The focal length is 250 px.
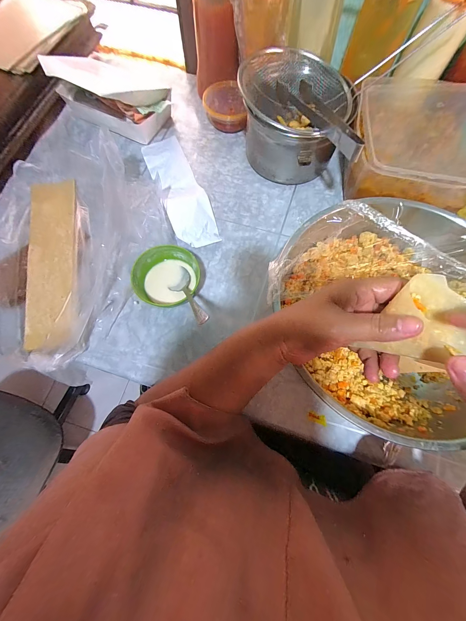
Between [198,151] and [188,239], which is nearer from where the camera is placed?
[188,239]

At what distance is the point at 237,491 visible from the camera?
243 millimetres

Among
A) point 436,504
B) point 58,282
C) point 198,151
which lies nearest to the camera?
point 436,504

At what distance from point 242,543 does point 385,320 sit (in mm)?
202

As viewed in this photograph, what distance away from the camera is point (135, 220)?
398 mm

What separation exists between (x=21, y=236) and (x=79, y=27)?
1.303 ft

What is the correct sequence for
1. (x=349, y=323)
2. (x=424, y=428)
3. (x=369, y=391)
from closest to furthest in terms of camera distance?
1. (x=349, y=323)
2. (x=424, y=428)
3. (x=369, y=391)

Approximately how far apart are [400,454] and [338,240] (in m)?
0.294

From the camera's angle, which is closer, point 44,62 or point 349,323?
point 349,323

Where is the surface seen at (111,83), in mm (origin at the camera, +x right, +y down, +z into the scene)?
(-211, -394, 436)

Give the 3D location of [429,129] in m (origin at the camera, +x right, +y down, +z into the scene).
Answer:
(0.320, -0.295, 0.409)

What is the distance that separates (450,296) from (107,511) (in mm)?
276

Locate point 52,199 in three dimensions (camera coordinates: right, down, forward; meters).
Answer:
(-0.303, -0.186, 0.422)

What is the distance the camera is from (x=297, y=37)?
390mm

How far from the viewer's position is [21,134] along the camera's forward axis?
42.8 centimetres

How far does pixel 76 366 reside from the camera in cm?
37.7

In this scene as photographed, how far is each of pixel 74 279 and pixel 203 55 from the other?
45.9 cm

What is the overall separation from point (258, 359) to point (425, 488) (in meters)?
0.187

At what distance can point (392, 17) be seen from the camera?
34.6cm

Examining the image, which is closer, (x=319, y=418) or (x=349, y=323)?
(x=349, y=323)

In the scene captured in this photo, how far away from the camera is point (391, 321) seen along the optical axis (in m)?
0.181

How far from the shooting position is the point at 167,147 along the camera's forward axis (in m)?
0.472

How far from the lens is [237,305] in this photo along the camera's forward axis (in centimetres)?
38.3
